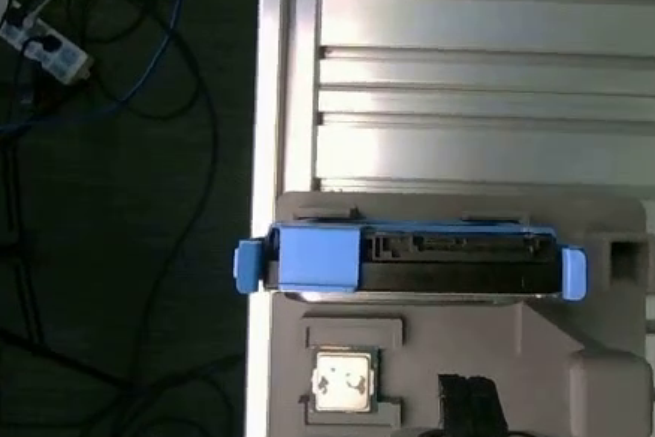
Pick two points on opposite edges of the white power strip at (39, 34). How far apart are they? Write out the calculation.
Actual size ~ 6.7 cm
Endpoints: (26, 53), (47, 24)
Apparent size = sqrt((47 - 26)**2 + (53 - 24)**2) = 36 px
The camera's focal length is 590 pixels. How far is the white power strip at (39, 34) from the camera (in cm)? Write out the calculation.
Distance from the camera = focal length * actual size / apparent size = 590 * 6.7 / 36 = 109.8 cm
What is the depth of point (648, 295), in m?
0.35
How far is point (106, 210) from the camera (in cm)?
112.8
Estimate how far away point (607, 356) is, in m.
0.21
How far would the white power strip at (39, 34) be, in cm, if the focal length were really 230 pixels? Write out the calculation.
Distance from the camera = focal length * actual size / apparent size = 230 * 6.7 / 36 = 42.8 cm
